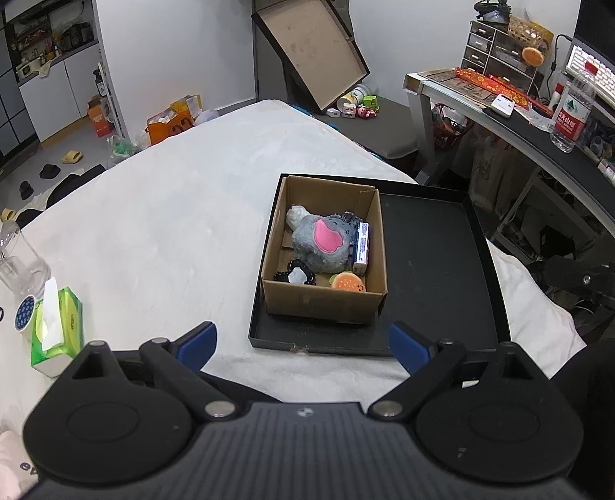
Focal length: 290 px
camera-nearest of the shallow black tray seen at [434, 269] and the flat open case seen at [311, 50] - The shallow black tray
the white-and-blue pack seen at [361, 246] or the white bedcover seen at [173, 215] in front - The white-and-blue pack
the spot at [467, 260] depth - 49.3 cm
depth reading for the cardboard box seen at [327, 304] - 36.6 cm
depth reading for the spot at [99, 362] - 7.4 cm
extra depth of the spot at [180, 279] over the spot at [368, 348] - 6.2 cm
deeper of the spot at [158, 200] and the spot at [203, 274] - The spot at [158, 200]
distance camera to the spot at [270, 242] - 37.7 cm
